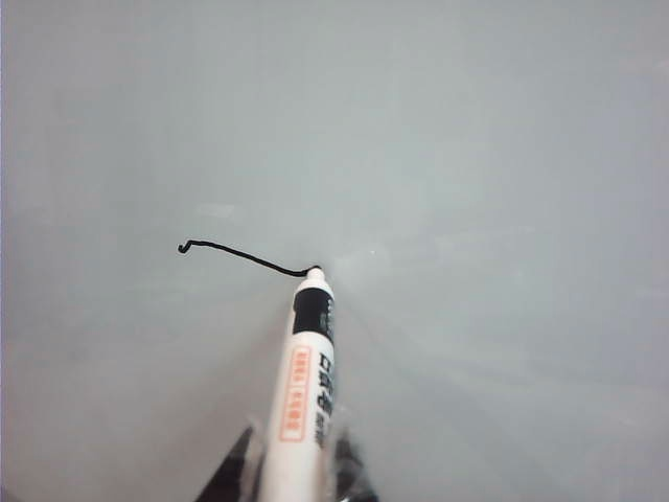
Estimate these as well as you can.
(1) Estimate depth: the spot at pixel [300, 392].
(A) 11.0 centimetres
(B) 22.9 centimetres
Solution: A
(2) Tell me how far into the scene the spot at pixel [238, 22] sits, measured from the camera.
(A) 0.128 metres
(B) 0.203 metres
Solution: B
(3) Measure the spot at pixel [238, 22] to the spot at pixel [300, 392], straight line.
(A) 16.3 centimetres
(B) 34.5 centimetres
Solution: A
